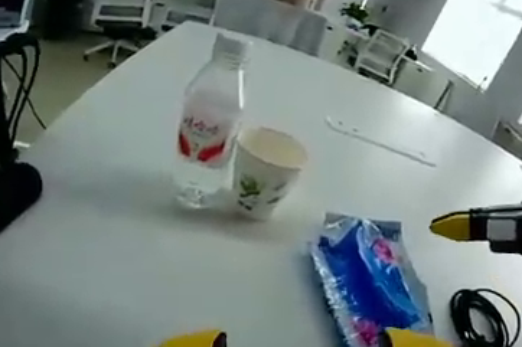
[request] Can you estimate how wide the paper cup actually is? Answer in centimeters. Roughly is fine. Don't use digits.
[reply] six centimetres
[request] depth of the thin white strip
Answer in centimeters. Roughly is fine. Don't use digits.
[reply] sixty-five centimetres
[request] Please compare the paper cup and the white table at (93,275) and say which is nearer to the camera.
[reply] the white table
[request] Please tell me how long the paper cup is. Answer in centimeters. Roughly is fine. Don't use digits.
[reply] nine centimetres
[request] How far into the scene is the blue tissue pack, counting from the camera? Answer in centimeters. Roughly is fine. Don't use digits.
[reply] twenty-seven centimetres
